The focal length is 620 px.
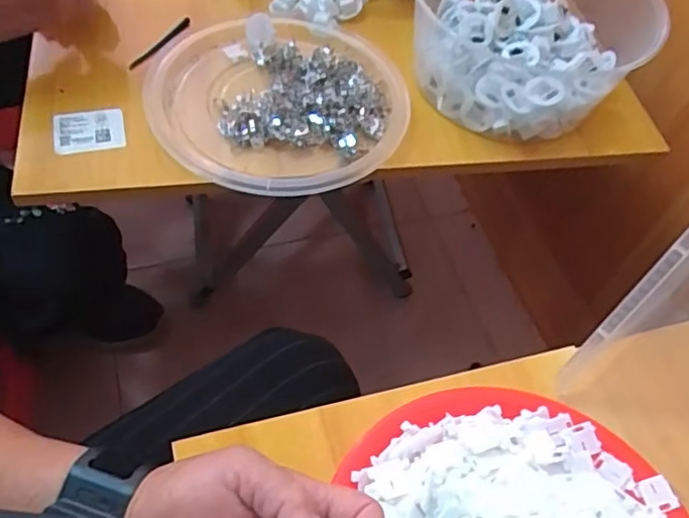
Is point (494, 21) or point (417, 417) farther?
point (494, 21)

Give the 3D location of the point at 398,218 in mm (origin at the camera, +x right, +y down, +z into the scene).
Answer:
(101, -76, 1190)

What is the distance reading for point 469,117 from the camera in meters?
0.606

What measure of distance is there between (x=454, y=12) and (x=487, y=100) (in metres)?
0.120

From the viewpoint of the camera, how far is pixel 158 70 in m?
0.595

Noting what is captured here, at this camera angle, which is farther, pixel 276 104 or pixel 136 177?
pixel 276 104

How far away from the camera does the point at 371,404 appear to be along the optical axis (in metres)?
0.426

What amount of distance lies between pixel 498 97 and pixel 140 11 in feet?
1.630

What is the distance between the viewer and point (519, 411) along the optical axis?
0.411m

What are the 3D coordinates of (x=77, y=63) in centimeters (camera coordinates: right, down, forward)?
(-27.2, -19.8, 62.2)

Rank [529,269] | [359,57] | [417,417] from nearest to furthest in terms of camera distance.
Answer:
[417,417]
[359,57]
[529,269]

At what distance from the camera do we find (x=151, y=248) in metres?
1.160

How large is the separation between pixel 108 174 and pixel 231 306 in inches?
22.49

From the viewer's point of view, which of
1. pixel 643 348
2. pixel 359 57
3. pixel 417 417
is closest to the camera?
pixel 417 417

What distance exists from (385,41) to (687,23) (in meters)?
0.333

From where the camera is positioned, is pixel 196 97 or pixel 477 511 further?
pixel 196 97

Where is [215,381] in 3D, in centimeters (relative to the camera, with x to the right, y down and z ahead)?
(-9.7, 9.1, 45.8)

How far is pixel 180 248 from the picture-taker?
1.173 m

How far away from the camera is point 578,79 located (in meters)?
0.582

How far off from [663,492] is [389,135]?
0.352m

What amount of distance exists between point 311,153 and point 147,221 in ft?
2.219

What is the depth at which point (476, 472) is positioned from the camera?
37.2 cm

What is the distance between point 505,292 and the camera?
3.993ft
